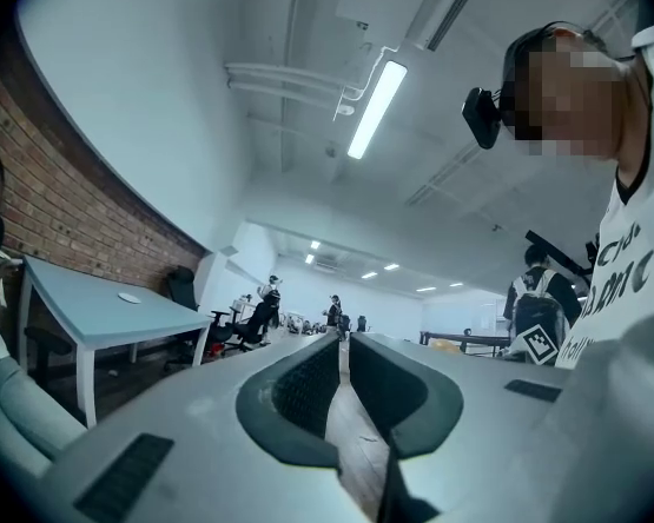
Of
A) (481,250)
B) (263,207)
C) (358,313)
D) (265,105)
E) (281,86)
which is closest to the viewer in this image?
(281,86)

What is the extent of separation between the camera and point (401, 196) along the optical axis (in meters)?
3.063

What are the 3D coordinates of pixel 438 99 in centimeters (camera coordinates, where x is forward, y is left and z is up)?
(124.3, -117.9, 172.6)

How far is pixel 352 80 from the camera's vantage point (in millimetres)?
1037

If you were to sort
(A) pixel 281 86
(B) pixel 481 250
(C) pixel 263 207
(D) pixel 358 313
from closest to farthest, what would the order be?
(A) pixel 281 86, (C) pixel 263 207, (B) pixel 481 250, (D) pixel 358 313

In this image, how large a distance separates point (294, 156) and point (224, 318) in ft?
10.852

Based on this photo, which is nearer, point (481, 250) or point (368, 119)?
point (368, 119)

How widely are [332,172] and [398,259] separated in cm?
188.8

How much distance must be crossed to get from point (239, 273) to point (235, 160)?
2.659 m

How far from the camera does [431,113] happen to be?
4.717ft

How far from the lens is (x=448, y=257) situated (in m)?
3.212

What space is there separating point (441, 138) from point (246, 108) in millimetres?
2501

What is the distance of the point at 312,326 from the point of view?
5869mm

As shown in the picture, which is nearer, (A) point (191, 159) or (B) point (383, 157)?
(A) point (191, 159)

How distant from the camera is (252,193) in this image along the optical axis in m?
2.744

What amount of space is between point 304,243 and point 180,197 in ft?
13.565

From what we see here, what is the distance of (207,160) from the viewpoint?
60.00 inches

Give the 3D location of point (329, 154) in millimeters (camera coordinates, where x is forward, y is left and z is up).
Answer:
(1990, -14, 1324)

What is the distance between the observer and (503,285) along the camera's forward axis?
10.617ft

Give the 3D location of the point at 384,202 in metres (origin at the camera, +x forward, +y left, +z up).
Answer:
(3.142, -1.089, 1.124)

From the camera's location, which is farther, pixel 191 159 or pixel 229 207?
pixel 229 207

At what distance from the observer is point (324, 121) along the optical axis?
72.79 inches

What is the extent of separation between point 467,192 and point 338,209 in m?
2.298
